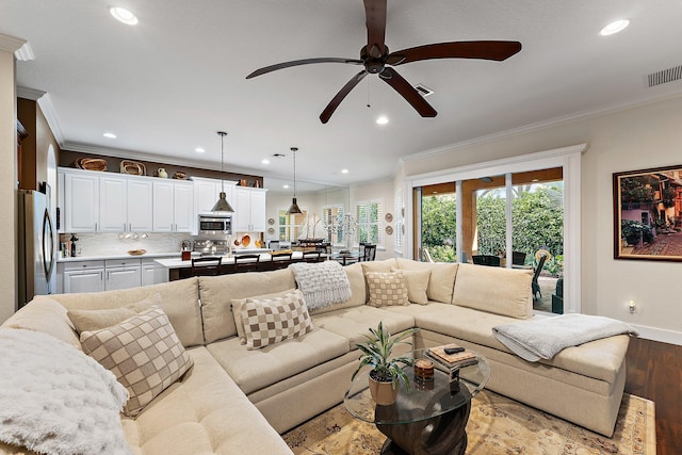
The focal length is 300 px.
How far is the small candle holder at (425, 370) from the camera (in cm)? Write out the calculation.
Endpoints: (424, 358), (424, 380)
Actual size ~ 12.3 cm
Size in pixels = 380 - 358 = 22 px
Depth = focal length * actual size / size in pixels = 300 * 12.3 / 22 = 167.7 cm
